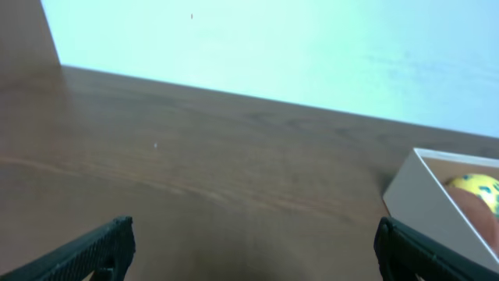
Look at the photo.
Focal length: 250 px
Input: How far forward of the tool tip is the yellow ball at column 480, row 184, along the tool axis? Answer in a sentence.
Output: The along-axis distance from the fingertips to the yellow ball at column 480, row 184 works out to 198 millimetres.
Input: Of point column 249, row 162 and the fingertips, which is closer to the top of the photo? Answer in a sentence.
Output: Point column 249, row 162 is closer to the top edge than the fingertips.
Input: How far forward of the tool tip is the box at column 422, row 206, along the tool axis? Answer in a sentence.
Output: The along-axis distance from the fingertips to the box at column 422, row 206 works out to 174 millimetres.
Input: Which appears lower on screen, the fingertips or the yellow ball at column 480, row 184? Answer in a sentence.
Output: In the picture, the fingertips appear lower than the yellow ball at column 480, row 184.
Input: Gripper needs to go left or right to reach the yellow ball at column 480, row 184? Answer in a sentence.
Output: Aligning the TCP with the yellow ball at column 480, row 184 requires a shift to the right.
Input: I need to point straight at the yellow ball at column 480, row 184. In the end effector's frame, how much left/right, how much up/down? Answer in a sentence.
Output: The in-plane displacement from the gripper axis to the yellow ball at column 480, row 184 amounts to 298 millimetres right and 122 millimetres down.
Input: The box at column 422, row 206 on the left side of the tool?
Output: Nope
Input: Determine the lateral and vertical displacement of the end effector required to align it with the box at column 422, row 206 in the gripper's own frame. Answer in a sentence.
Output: The sideways and vertical offset from the gripper's axis to the box at column 422, row 206 is 211 millimetres right and 138 millimetres down.
